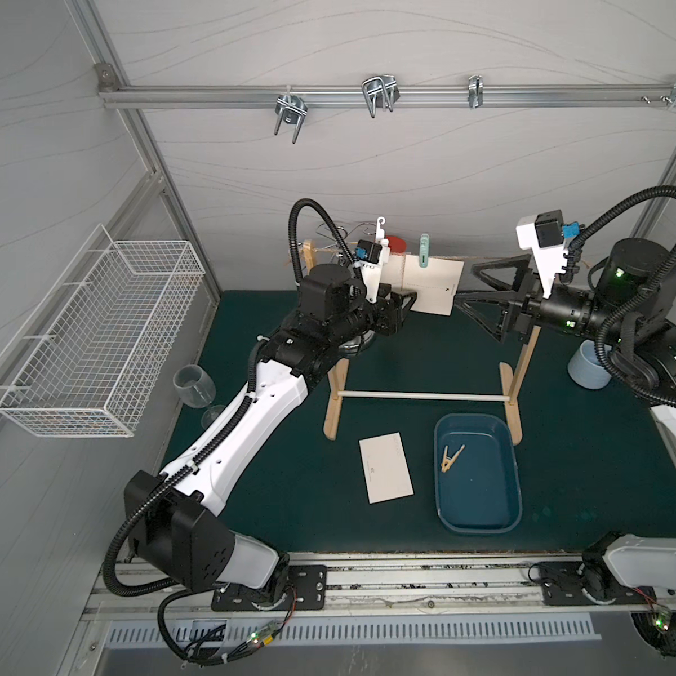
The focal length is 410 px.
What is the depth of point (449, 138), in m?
0.904
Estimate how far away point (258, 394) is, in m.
0.492
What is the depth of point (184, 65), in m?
0.803
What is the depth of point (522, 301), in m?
0.462
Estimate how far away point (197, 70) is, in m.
0.805
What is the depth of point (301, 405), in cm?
54.1
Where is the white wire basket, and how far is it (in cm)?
(112, 324), 73.6 cm
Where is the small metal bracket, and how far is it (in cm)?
(476, 97), 79.6 cm
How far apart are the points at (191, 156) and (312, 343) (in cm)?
65.8
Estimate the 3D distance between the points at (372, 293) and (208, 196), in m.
0.617
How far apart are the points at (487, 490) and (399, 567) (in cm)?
22.9
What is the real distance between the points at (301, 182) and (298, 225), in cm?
52.9
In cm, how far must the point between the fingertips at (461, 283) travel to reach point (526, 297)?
10.0
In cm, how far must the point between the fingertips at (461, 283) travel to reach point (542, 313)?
11.1
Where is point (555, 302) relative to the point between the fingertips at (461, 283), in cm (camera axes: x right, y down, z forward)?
10.2, 3.0, -6.0
